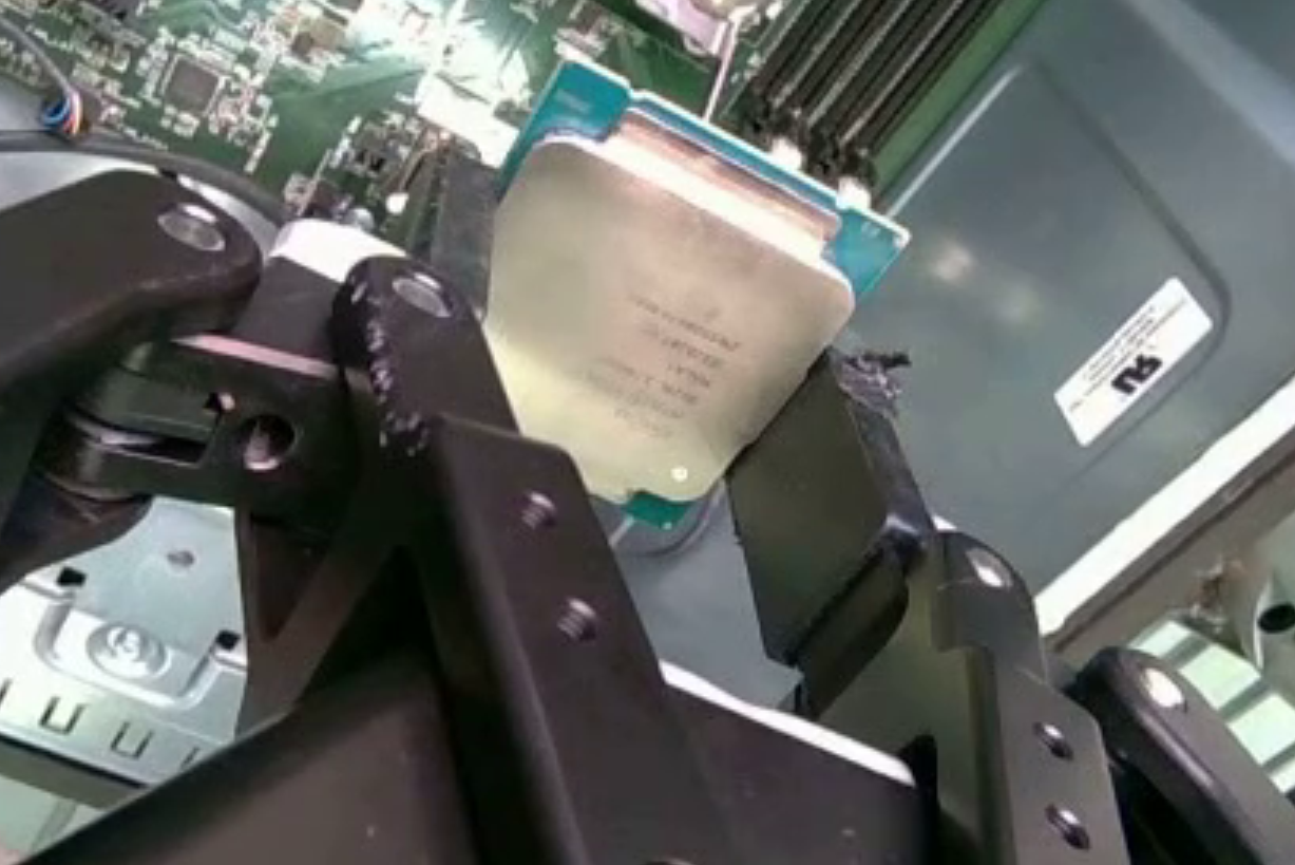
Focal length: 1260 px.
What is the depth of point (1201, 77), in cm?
23.4
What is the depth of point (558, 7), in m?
0.29
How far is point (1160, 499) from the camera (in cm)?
18.4
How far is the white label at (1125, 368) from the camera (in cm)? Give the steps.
Real size ~ 3.0 cm
Edge pixels: (1067, 427), (1195, 299)
Size in the image = sqrt((1195 - 1067)**2 + (427 - 299)**2) = 181 px
Depth = focal length * real size / size in the image = 1260 * 3.0 / 181 = 20.9 cm
